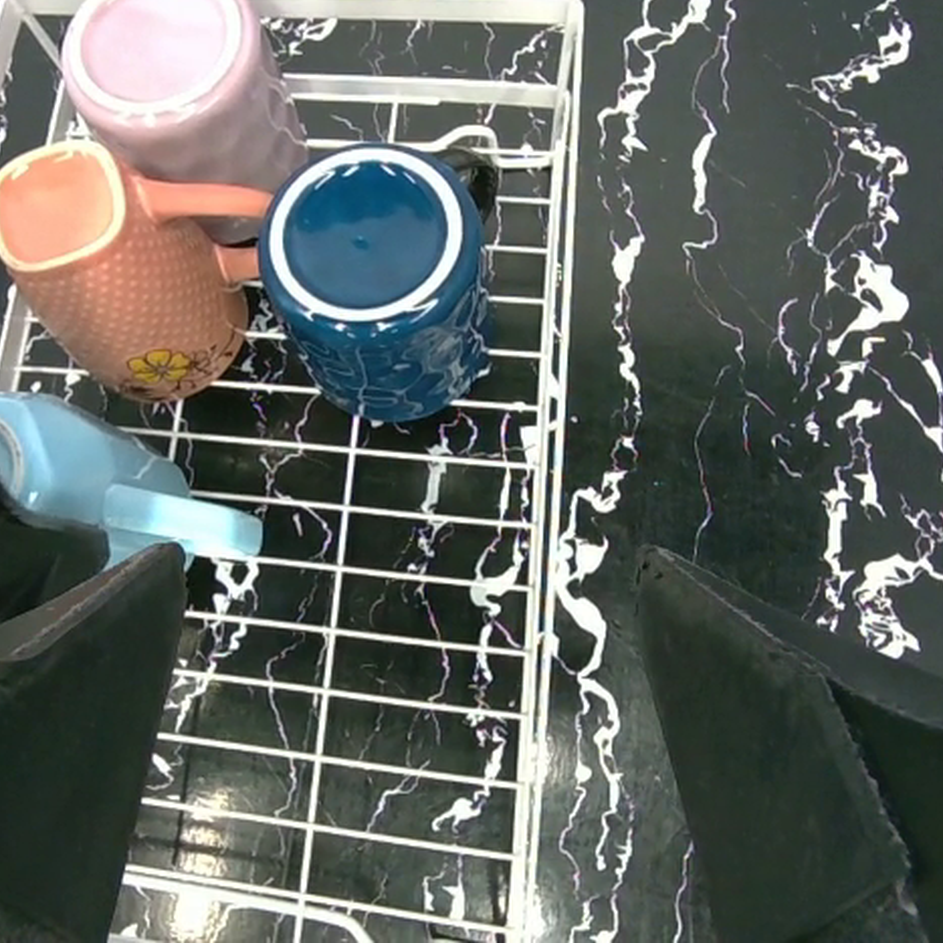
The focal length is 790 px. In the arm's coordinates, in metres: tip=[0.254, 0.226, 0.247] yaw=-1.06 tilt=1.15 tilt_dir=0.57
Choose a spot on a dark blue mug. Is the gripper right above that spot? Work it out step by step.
Dark blue mug: at (374, 277)
Where the gripper would land: (475, 641)
Error right in the image ≈ -0.024 m
Error up in the image ≈ 0.118 m
Image right, in the arm's axes = (cos(yaw), sin(yaw)) = (cos(-1.06), sin(-1.06)) = (0.489, -0.872)
Image up, in the arm's axes = (-sin(yaw), cos(yaw)) = (0.872, 0.489)
Move = error right * image right + error up * image up = -0.024 * (0.489, -0.872) + 0.118 * (0.872, 0.489) = (0.091, 0.079) m
New position = tip + move = (0.254, 0.226) + (0.091, 0.079) = (0.345, 0.305) m
Length of the move = sqrt(0.091^2 + 0.079^2) = 0.121 m
Lined up (within 0.02 m)? 0.121 >= 0.02, so no
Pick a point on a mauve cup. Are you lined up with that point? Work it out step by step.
Mauve cup: at (172, 65)
Where the gripper would land: (475, 641)
Error right in the image ≈ -0.105 m
Error up in the image ≈ 0.215 m
Image right, in the arm's axes = (cos(yaw), sin(yaw)) = (cos(-1.06), sin(-1.06)) = (0.489, -0.872)
Image up, in the arm's axes = (-sin(yaw), cos(yaw)) = (0.872, 0.489)
Move = error right * image right + error up * image up = -0.105 * (0.489, -0.872) + 0.215 * (0.872, 0.489) = (0.136, 0.197) m
New position = tip + move = (0.254, 0.226) + (0.136, 0.197) = (0.390, 0.423) m
Length of the move = sqrt(0.136^2 + 0.197^2) = 0.239 m
Lined up (within 0.02 m)? 0.239 >= 0.02, so no
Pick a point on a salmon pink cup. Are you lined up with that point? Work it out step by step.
Salmon pink cup: at (112, 267)
Where the gripper would land: (475, 641)
Error right in the image ≈ -0.117 m
Error up in the image ≈ 0.122 m
Image right, in the arm's axes = (cos(yaw), sin(yaw)) = (cos(-1.06), sin(-1.06)) = (0.489, -0.872)
Image up, in the arm's axes = (-sin(yaw), cos(yaw)) = (0.872, 0.489)
Move = error right * image right + error up * image up = -0.117 * (0.489, -0.872) + 0.122 * (0.872, 0.489) = (0.049, 0.162) m
New position = tip + move = (0.254, 0.226) + (0.049, 0.162) = (0.303, 0.388) m
Length of the move = sqrt(0.049^2 + 0.162^2) = 0.169 m
Lined up (within 0.02 m)? 0.169 >= 0.02, so no
